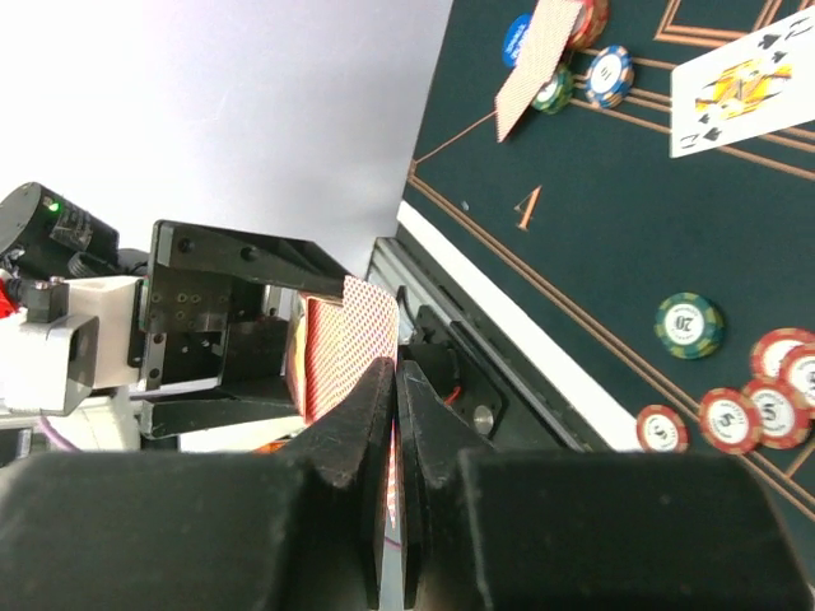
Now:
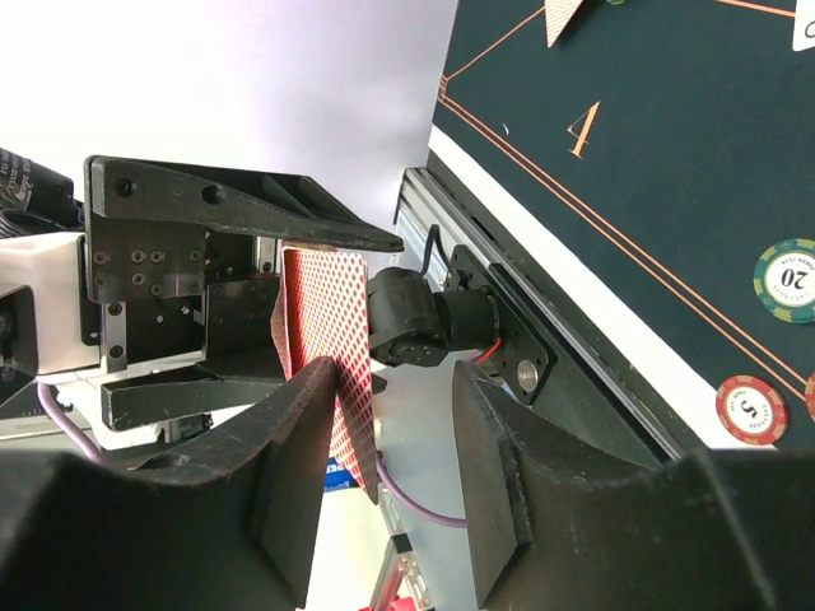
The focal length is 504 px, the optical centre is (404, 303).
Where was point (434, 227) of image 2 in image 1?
[402, 288]
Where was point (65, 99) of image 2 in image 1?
[74, 165]
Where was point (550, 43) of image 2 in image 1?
[500, 139]
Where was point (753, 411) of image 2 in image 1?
[664, 434]
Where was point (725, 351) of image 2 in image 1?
[641, 386]
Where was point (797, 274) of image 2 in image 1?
[686, 319]
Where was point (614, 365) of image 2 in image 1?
[558, 408]
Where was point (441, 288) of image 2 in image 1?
[407, 342]
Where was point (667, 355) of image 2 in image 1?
[598, 393]
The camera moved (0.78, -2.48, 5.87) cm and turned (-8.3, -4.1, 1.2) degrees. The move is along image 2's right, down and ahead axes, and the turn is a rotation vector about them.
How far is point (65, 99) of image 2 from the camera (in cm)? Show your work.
In image 1: (74, 165)
Lens distortion: small
Without the rotation = (74, 165) rotated by (8.3, 4.1, -1.2) degrees = (105, 98)
Disparity in x = 105 − 65 = 40 px
Pixels from centre = 105 − 404 = -299 px
Depth = (focal length × move right − pixels from centre × move ahead) ÷ disparity = (504 × 0.78 − (-299) × 5.87) ÷ 40 = (393.12 − (-1755.13)) ÷ 40 = 2148.25 ÷ 40 = 53.7 cm
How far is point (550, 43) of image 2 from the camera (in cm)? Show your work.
In image 1: (500, 139)
Lens distortion: small
Without the rotation = (500, 139) rotated by (8.3, 4.1, -1.2) degrees = (541, 47)
Disparity in x = 541 − 550 = -9 px, too small to triangulate
Estimated depth ≈ 41.2 cm
